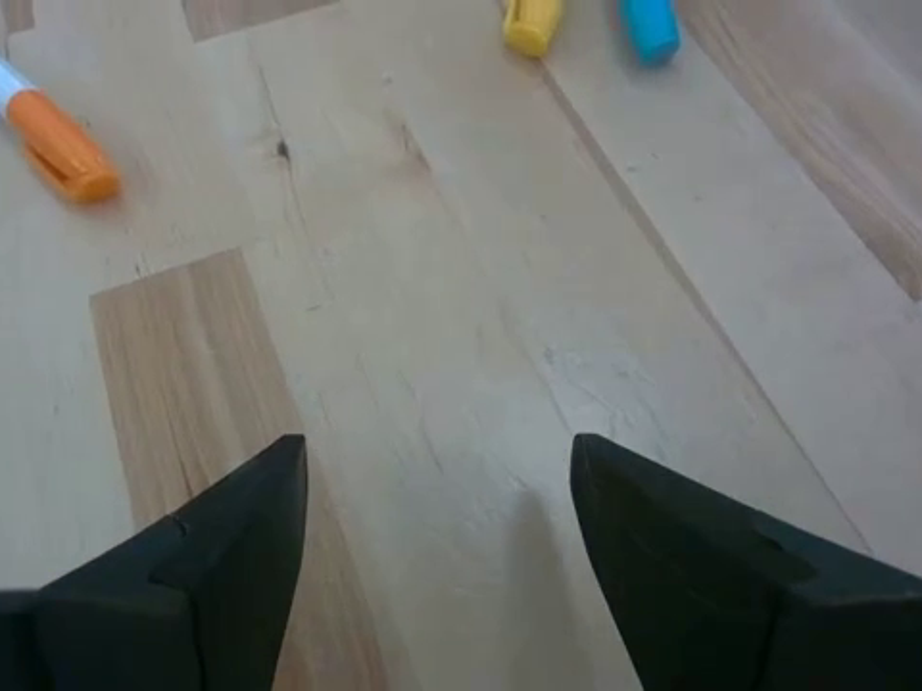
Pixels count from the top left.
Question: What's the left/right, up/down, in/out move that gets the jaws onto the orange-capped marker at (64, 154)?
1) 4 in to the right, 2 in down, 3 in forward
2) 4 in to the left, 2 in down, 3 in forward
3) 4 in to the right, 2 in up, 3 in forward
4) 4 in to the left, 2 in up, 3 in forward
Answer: 4)

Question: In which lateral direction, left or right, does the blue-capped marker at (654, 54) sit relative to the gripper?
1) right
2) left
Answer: 1)

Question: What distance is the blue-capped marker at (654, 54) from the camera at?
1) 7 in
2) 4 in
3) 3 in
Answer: 1)

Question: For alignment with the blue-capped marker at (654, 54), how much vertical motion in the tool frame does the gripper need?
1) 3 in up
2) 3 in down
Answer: 1)

